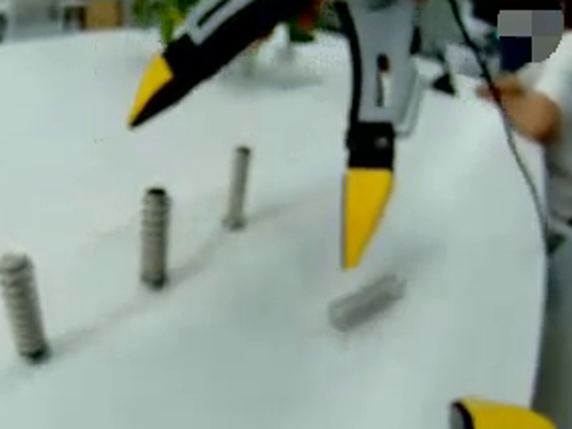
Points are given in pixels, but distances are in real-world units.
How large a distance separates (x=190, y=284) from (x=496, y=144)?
624 millimetres

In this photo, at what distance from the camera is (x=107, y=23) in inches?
135.43

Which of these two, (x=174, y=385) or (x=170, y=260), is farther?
(x=170, y=260)

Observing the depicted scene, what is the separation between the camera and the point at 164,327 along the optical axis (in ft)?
0.67

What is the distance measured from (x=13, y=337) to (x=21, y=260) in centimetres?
6.1

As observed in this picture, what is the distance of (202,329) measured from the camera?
20.9cm

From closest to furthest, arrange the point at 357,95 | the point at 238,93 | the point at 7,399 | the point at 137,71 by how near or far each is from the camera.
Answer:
the point at 7,399 → the point at 357,95 → the point at 238,93 → the point at 137,71

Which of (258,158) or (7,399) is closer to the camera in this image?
(7,399)

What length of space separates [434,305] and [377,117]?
13.5 cm

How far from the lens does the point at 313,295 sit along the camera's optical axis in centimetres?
24.9

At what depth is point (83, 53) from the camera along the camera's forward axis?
788 mm

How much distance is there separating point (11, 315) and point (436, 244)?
0.30m

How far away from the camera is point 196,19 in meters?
0.23

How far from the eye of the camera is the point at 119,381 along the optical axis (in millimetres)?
169

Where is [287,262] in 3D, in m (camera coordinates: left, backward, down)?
(-0.001, -0.272, 0.031)

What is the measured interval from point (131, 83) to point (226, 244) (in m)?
0.43

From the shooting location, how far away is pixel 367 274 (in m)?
0.28

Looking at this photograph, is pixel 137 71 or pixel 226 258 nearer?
pixel 226 258

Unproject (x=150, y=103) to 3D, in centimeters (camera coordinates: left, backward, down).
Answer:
(7.9, -23.9, -6.7)

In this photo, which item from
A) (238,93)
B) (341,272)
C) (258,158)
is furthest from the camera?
(238,93)

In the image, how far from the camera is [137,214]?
0.947ft

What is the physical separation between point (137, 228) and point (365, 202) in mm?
158

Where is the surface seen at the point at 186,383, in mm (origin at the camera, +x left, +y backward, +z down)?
(42, -177, 76)
